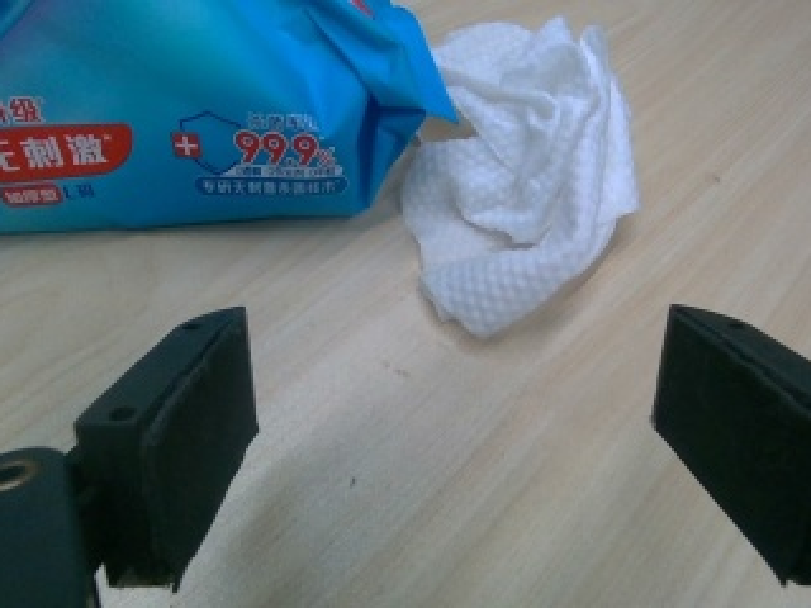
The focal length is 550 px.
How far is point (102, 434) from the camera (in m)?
0.06
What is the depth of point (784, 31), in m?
0.27
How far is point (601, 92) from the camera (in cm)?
15.8
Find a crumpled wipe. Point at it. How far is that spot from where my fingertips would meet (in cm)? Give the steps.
Where the fingertips would meet: pixel (449, 314), depth: about 11.2 cm
Crumpled wipe: pixel (523, 178), depth: about 17.0 cm
Ahead = object depth - fingertip depth = 17.0 - 11.2 = 5.8 cm
Right of the fingertips: about 2.8 cm
Down from the fingertips: about -4.1 cm
Distance = sqrt(ahead^2 + right^2 + down^2) = sqrt(5.8^2 + 2.8^2 + (-4.1)^2) = 7.6 cm
